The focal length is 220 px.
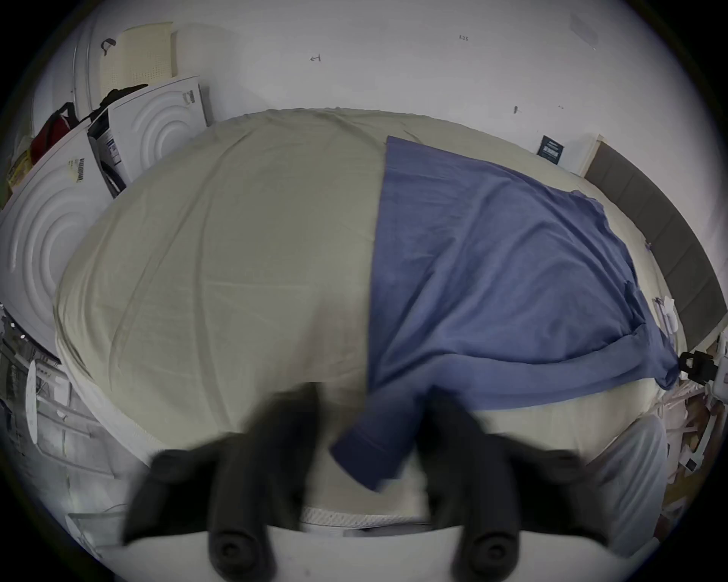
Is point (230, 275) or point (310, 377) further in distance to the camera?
point (230, 275)

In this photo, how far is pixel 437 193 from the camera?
25.6 centimetres

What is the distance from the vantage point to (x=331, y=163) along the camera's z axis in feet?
0.947

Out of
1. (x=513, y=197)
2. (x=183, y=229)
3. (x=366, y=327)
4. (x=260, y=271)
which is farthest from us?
(x=513, y=197)

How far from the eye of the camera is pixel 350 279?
174mm

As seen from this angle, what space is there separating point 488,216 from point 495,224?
0.053 feet

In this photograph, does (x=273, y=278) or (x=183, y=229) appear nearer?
(x=273, y=278)

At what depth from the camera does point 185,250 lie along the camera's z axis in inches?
7.43

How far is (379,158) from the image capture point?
307 mm

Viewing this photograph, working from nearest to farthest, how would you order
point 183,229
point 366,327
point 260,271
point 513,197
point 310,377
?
point 310,377
point 366,327
point 260,271
point 183,229
point 513,197

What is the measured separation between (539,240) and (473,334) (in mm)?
190

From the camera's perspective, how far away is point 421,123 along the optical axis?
1.843 ft

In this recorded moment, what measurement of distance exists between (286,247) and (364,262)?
0.249 feet

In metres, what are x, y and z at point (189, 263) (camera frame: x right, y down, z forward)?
(-0.186, -0.030, 0.179)

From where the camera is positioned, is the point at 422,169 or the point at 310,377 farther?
the point at 422,169

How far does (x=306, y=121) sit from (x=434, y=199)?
498mm

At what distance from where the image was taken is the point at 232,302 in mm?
158

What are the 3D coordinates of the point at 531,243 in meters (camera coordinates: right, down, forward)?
(0.214, -0.061, 0.217)

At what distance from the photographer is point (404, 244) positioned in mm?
199

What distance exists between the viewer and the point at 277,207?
22.5 centimetres

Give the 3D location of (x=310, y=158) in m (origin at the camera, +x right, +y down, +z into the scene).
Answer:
(-0.088, -0.217, 0.301)

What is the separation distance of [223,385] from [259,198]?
0.219m

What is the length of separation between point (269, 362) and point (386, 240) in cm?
14.7
